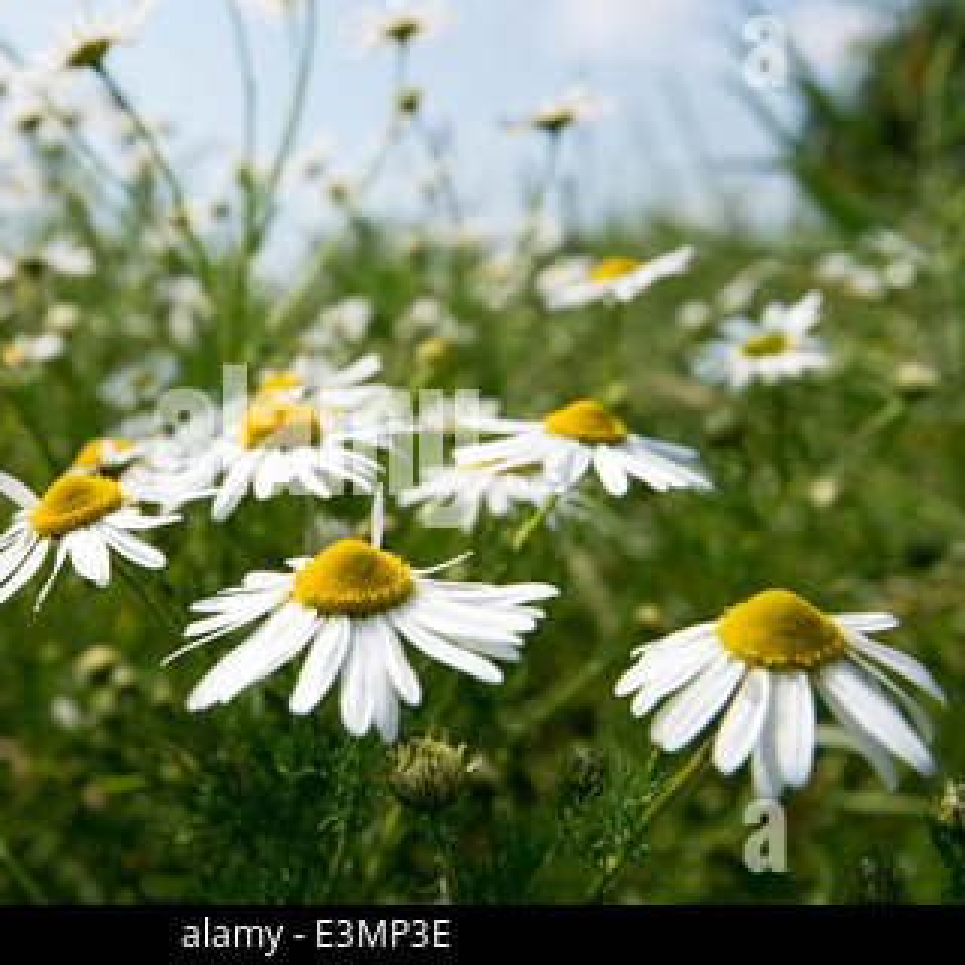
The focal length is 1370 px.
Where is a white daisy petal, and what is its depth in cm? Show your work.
Location: (743, 722)
Edges: (722, 770), (764, 673)
Apparent span = sqrt((764 - 722)**2 + (770 - 673)**2) = 106 px
Physical span ~ 1.1 cm
Distance = focal length * physical span / apparent span = 1370 * 1.1 / 106 = 14.2 cm
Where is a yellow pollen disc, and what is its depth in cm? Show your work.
Location: (779, 631)
Edges: (719, 625), (845, 643)
Apparent span = sqrt((845 - 719)**2 + (643 - 625)**2) = 127 px
Physical span ~ 1.3 cm
Distance = focal length * physical span / apparent span = 1370 * 1.3 / 127 = 14.0 cm
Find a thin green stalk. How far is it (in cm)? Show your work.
Location: (339, 233)
Edges: (251, 357), (399, 58)
Apparent span = sqrt((399 - 251)**2 + (357 - 58)**2) = 334 px
Physical span ~ 6.5 cm
Distance = focal length * physical span / apparent span = 1370 * 6.5 / 334 = 26.7 cm
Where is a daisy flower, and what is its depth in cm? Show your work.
Location: (360, 631)
Edges: (167, 661), (541, 616)
Apparent span = sqrt((541 - 167)**2 + (661 - 616)**2) = 377 px
Physical span ~ 4.2 cm
Distance = focal length * physical span / apparent span = 1370 * 4.2 / 377 = 15.3 cm
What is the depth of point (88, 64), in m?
0.238
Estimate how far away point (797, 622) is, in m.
0.144
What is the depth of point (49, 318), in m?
0.356
